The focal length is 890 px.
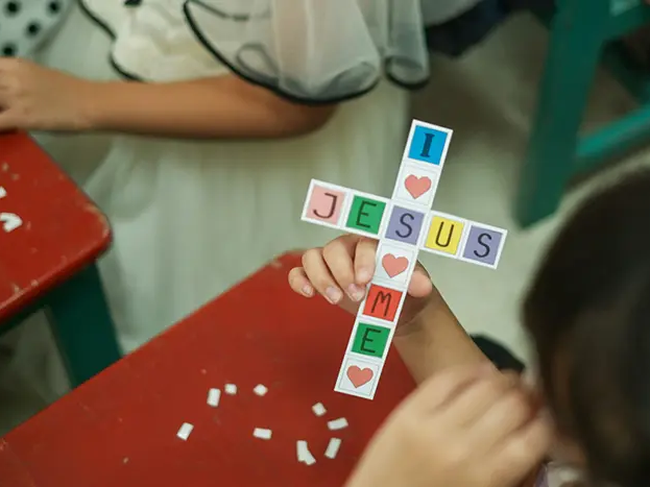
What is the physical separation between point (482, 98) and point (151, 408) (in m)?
1.10

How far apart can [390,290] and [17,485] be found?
30cm

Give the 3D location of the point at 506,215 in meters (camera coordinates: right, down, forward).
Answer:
(0.30, -0.05, 1.48)

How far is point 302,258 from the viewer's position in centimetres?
72

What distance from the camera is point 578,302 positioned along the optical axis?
445 millimetres

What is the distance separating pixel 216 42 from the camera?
867 millimetres

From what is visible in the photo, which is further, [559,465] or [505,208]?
[505,208]

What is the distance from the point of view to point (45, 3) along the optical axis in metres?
0.97

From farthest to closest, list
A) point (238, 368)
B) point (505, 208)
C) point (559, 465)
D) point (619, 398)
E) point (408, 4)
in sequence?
point (505, 208) > point (408, 4) > point (238, 368) > point (559, 465) > point (619, 398)

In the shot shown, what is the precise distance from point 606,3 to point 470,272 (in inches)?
18.3

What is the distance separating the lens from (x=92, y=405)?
0.67 meters

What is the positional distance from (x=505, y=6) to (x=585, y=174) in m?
0.44

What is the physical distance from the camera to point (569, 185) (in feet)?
4.87

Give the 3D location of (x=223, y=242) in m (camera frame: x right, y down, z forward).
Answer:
(-0.11, 0.00, 1.01)

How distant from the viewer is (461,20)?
1.10 metres

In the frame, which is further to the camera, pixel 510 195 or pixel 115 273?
pixel 510 195

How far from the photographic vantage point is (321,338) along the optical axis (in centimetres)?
72

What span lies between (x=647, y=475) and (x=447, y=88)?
1255mm

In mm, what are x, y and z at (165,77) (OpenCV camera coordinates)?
(-170, -177, 956)

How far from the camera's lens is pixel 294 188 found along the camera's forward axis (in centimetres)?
99

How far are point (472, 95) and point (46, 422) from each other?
1.14m

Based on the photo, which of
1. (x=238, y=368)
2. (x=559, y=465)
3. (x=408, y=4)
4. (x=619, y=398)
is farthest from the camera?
(x=408, y=4)

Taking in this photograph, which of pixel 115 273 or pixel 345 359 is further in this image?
pixel 115 273
